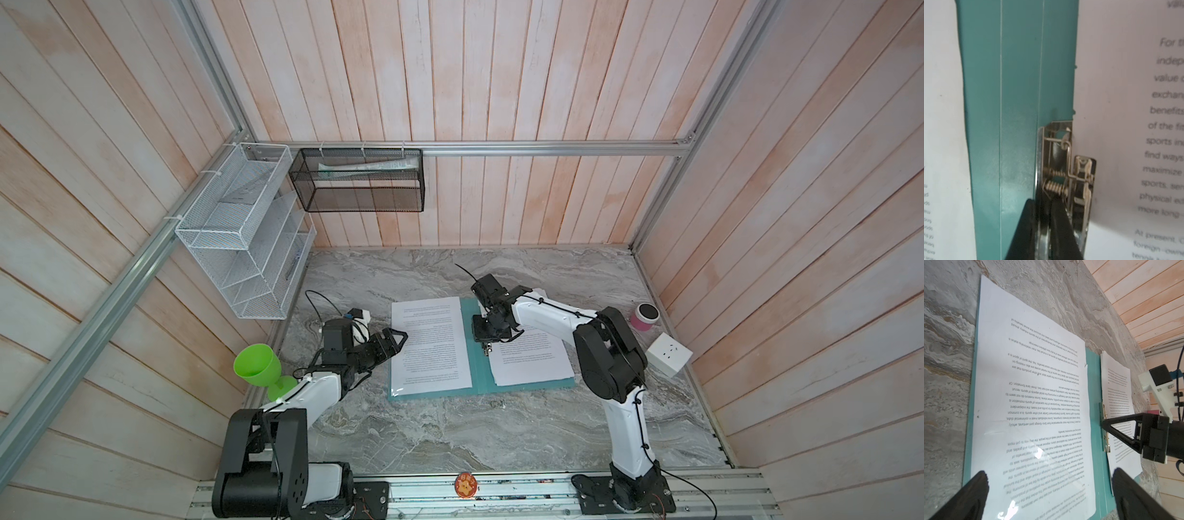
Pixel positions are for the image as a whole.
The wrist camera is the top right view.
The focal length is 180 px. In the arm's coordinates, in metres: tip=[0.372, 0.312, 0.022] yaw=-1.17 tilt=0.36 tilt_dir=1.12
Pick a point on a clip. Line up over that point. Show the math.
Clip: pixel (1067, 171)
Spot straight below the gripper: (1039, 200)
Error right in the picture ≈ 0.015 m
Error up in the picture ≈ 0.022 m
Picture right, in the arm's axes = (cos(yaw), sin(yaw)) = (cos(-1.17), sin(-1.17)) = (0.390, -0.921)
Picture up, in the arm's axes = (-sin(yaw), cos(yaw)) = (0.921, 0.390)
Move = error right × picture right + error up × picture up = 0.015 × (0.390, -0.921) + 0.022 × (0.921, 0.390) = (0.026, -0.005) m
Goal = tip + move = (0.372, 0.312) + (0.026, -0.005) = (0.398, 0.307) m
Distance to move = √(0.026² + (-0.005)²) = 0.026 m
Lined up to begin with (within 0.02 m)? 0.026 ≥ 0.02, so no
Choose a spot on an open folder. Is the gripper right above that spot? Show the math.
Open folder: pixel (1017, 61)
Spot straight below the gripper: (1039, 200)
Error right in the picture ≈ -0.010 m
Error up in the picture ≈ 0.071 m
Picture right, in the arm's axes = (cos(yaw), sin(yaw)) = (cos(-1.17), sin(-1.17)) = (0.390, -0.921)
Picture up, in the arm's axes = (-sin(yaw), cos(yaw)) = (0.921, 0.390)
Move = error right × picture right + error up × picture up = -0.010 × (0.390, -0.921) + 0.071 × (0.921, 0.390) = (0.061, 0.037) m
Goal = tip + move = (0.372, 0.312) + (0.061, 0.037) = (0.433, 0.349) m
Distance to move = √(0.061² + 0.037²) = 0.071 m
Lined up (within 0.02 m)? 0.071 ≥ 0.02, so no
